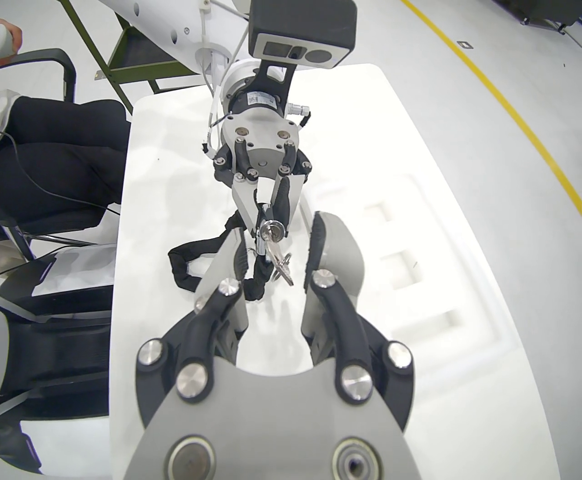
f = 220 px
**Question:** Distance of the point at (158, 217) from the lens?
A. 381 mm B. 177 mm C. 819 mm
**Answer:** A

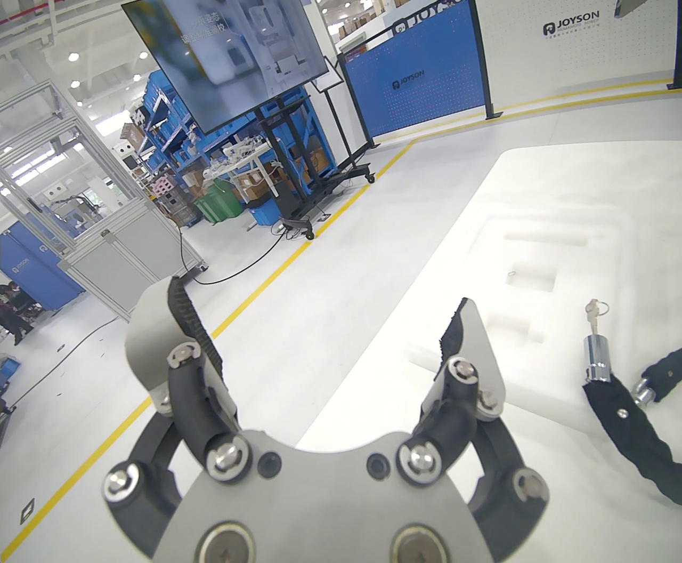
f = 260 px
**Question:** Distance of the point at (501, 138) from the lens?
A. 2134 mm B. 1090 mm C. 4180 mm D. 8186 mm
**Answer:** A

